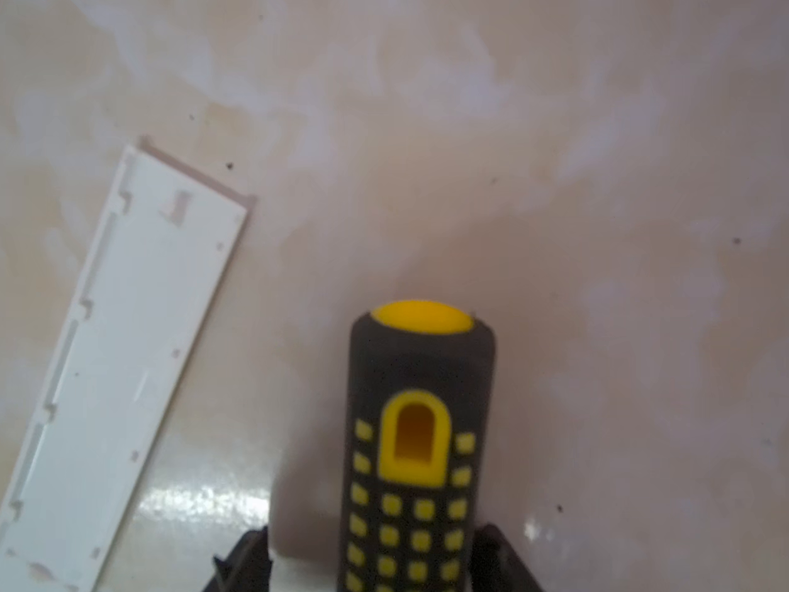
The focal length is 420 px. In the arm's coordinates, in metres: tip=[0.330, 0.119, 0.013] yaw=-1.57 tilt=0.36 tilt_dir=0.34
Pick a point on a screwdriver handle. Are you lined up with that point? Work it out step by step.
Screwdriver handle: at (417, 490)
Where the gripper would land: (359, 555)
Error right in the picture ≈ 0.012 m
Error up in the picture ≈ 0.026 m
Picture right, in the arm's axes = (cos(yaw), sin(yaw)) = (cos(-1.57), sin(-1.57)) = (0.001, -1.000)
Picture up, in the arm's axes = (-sin(yaw), cos(yaw)) = (1.000, 0.001)
Move = error right · picture right + error up · picture up = 0.012 · (0.001, -1.000) + 0.026 · (1.000, 0.001) = (0.026, -0.012) m
Target = tip + move = (0.330, 0.119) + (0.026, -0.012) = (0.356, 0.107) m
Distance to move = √(0.026² + (-0.012)²) = 0.029 m
Lined up (within 0.02 m)? 0.029 ≥ 0.02, so no
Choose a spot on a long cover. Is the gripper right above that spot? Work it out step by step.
Long cover: at (111, 424)
Where the gripper would land: (359, 555)
Error right in the picture ≈ -0.060 m
Error up in the picture ≈ 0.025 m
Picture right, in the arm's axes = (cos(yaw), sin(yaw)) = (cos(-1.57), sin(-1.57)) = (0.001, -1.000)
Picture up, in the arm's axes = (-sin(yaw), cos(yaw)) = (1.000, 0.001)
Move = error right · picture right + error up · picture up = -0.060 · (0.001, -1.000) + 0.025 · (1.000, 0.001) = (0.025, 0.060) m
Target = tip + move = (0.330, 0.119) + (0.025, 0.060) = (0.355, 0.179) m
Distance to move = √(0.025² + 0.060²) = 0.065 m
Lined up (within 0.02 m)? 0.065 ≥ 0.02, so no
